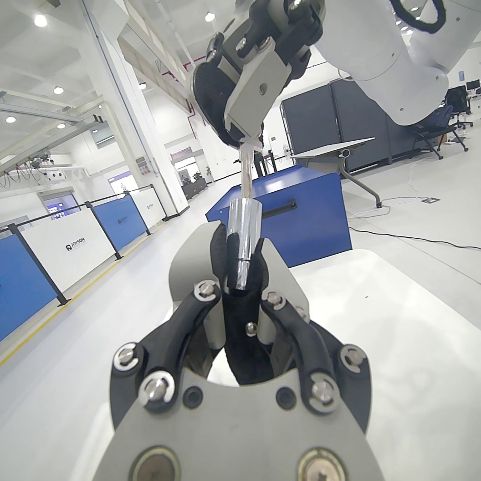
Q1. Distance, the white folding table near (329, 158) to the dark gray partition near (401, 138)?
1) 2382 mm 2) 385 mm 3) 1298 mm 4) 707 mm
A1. 1

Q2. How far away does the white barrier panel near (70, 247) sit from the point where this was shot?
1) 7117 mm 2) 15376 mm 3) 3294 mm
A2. 3

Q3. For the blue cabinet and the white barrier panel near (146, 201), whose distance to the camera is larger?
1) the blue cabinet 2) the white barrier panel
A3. 2

